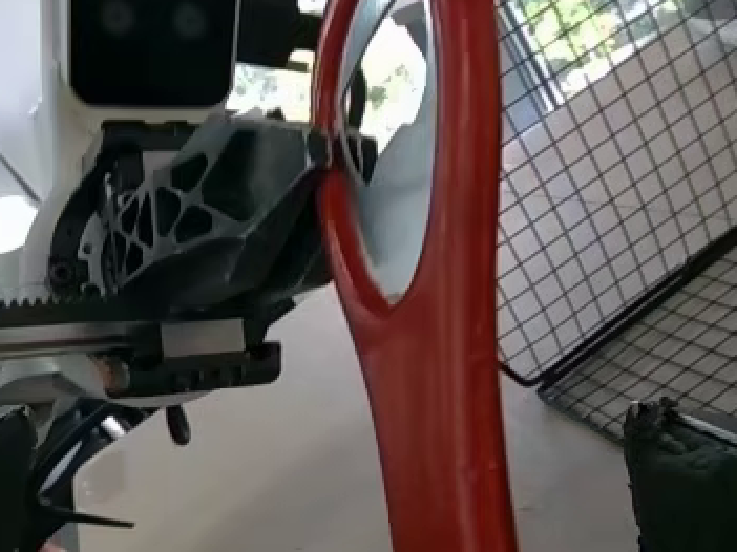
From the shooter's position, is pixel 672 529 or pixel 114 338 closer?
pixel 672 529

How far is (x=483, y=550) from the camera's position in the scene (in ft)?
0.250

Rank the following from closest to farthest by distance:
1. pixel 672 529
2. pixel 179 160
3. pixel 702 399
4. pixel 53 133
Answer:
pixel 672 529 < pixel 179 160 < pixel 53 133 < pixel 702 399

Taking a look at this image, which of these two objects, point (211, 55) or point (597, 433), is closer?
point (211, 55)

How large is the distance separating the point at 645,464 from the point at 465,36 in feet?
0.164

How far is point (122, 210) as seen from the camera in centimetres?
17.1

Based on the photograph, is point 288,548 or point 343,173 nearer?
point 343,173

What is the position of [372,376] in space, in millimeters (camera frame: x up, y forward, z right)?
(-12, 95, 0)

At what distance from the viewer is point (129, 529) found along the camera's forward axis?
1.676ft

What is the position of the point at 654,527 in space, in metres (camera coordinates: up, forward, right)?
(-0.028, 0.093, 0.031)

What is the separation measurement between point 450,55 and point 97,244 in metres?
0.122

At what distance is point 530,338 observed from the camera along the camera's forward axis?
428mm

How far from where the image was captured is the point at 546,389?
391 millimetres

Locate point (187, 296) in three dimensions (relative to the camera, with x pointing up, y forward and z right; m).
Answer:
(-0.004, 0.160, -0.035)

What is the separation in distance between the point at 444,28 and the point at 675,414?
4.9 centimetres

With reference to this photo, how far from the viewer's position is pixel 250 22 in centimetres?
22.2

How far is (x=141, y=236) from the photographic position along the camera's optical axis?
157 millimetres

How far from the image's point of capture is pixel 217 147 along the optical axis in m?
0.130

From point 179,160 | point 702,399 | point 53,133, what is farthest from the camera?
point 702,399

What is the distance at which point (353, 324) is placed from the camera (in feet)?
0.338

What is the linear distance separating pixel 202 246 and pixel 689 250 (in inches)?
13.20

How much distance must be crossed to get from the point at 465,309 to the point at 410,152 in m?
0.027

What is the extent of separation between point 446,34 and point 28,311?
110 mm
